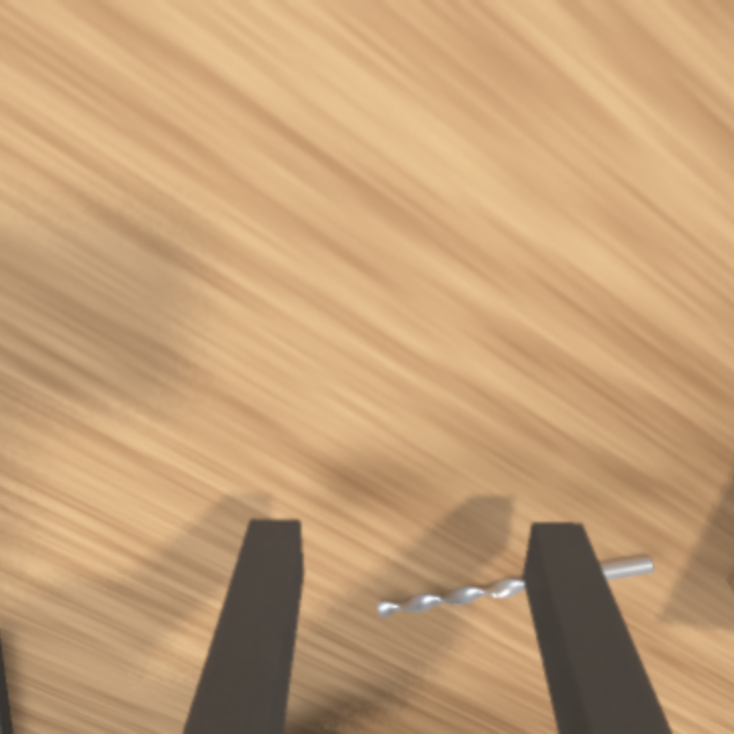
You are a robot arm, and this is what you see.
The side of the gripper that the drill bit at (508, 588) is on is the right.
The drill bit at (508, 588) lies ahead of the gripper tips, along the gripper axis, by 13 millimetres.
